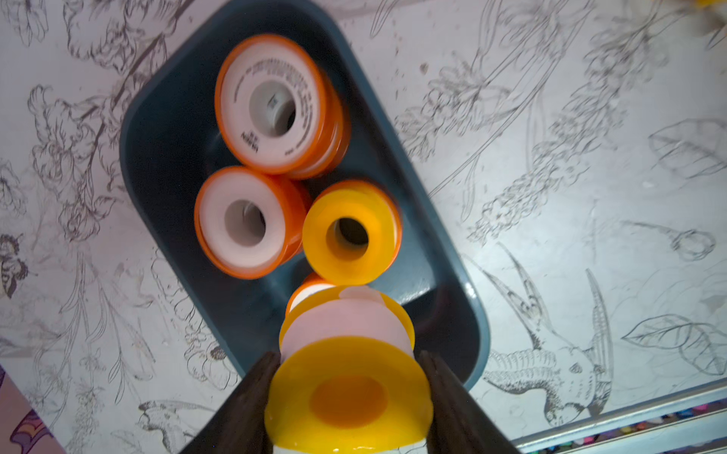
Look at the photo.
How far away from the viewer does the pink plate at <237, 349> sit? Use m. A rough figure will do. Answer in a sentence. I don't see the pink plate anywhere in the frame.
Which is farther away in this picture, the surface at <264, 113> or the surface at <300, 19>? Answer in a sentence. Of the surface at <264, 113> and the surface at <300, 19>, the one with the larger depth is the surface at <264, 113>.
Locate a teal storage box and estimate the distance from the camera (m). <158, 129>, 0.18 m
